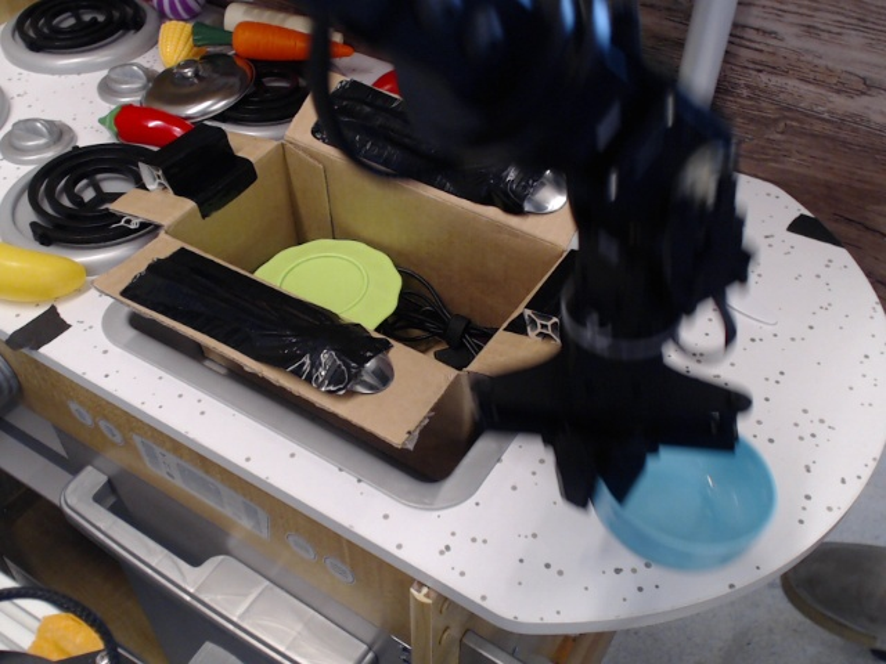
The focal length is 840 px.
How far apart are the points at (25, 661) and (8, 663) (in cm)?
0.5
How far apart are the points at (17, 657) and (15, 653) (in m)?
0.002
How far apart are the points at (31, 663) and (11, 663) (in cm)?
0.6
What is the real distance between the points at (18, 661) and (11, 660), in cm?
0.2
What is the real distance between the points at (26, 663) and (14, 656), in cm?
0.5
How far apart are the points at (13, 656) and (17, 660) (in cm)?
0.2
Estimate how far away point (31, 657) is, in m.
0.261
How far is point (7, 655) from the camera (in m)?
0.262
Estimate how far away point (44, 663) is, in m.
0.260
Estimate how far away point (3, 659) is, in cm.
26.1
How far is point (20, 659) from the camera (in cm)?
26.1
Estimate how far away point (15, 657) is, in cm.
26.1
